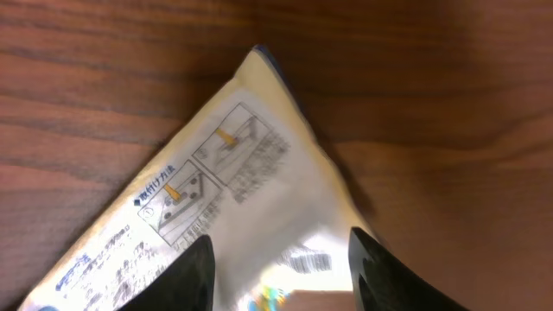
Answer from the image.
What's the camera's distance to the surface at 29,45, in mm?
124 mm

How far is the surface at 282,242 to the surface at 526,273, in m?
0.223 m

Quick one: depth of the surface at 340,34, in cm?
16.1 cm

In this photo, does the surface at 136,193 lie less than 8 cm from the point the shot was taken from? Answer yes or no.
no

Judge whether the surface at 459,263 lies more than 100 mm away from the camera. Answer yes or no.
yes

